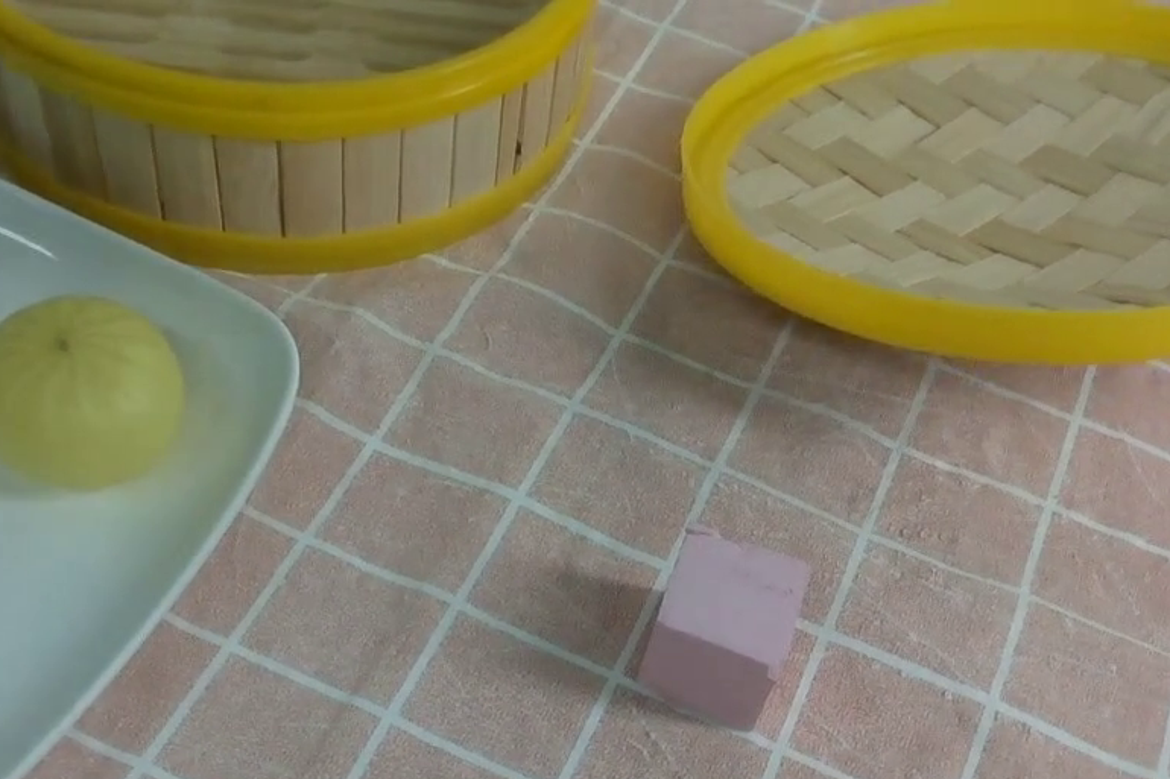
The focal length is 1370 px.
The picture puts the basket @ x=287, y=134 at a depth of 411 millimetres.
The real-world width of the pink-purple cube is close to 34 millimetres.
